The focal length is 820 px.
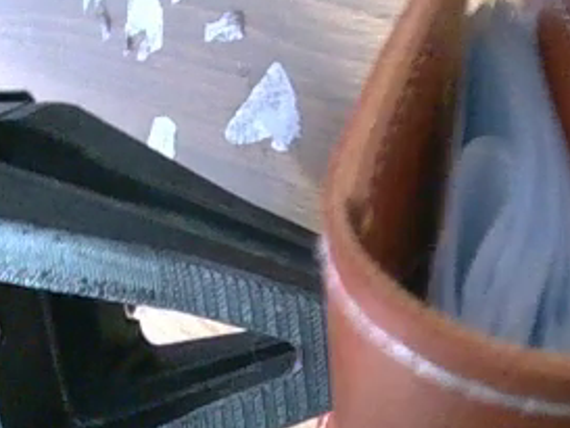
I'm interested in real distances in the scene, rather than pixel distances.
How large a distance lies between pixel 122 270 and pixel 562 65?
2.55 inches

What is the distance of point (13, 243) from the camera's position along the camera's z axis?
11.5 centimetres

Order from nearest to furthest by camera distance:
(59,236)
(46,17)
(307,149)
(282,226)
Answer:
(59,236) < (282,226) < (307,149) < (46,17)

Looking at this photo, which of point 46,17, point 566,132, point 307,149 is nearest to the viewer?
point 566,132

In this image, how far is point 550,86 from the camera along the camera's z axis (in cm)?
9.3

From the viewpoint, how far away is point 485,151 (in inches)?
3.33

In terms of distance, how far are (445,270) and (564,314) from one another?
0.45 inches

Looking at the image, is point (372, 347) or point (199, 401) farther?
point (199, 401)

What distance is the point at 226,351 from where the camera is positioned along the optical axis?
0.148 m

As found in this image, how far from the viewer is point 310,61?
0.162 m

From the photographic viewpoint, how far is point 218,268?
0.118 metres

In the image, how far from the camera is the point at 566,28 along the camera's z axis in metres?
0.092

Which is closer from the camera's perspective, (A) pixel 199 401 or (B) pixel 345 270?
(B) pixel 345 270

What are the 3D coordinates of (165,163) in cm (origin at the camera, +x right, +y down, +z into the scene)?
(-2.1, -0.9, 14.9)

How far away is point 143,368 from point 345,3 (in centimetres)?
7.8

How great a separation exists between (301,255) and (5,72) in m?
0.302

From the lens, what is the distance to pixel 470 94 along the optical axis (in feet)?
0.308

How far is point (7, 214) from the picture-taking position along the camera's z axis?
117mm

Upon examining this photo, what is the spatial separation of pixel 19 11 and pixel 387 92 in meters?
0.315

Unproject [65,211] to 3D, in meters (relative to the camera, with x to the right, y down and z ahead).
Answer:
(-0.032, 0.000, 0.121)

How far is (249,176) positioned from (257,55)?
27 millimetres

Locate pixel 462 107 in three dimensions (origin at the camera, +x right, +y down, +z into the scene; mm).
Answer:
(20, -12, 94)

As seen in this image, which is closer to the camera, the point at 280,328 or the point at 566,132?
the point at 566,132
